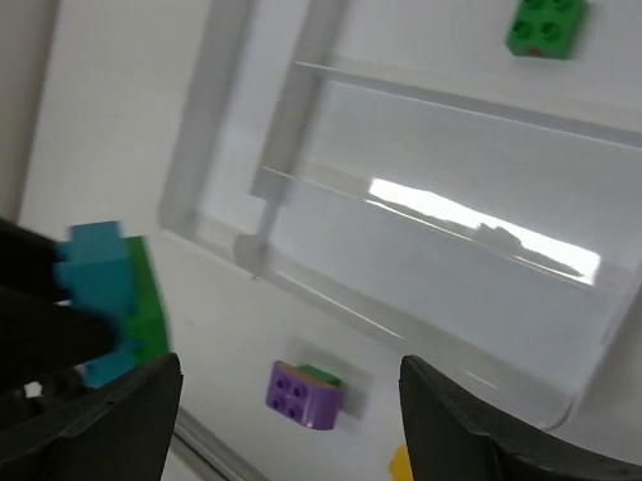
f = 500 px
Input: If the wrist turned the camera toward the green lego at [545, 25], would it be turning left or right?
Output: right
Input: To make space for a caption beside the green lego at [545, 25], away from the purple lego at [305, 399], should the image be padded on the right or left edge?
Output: right
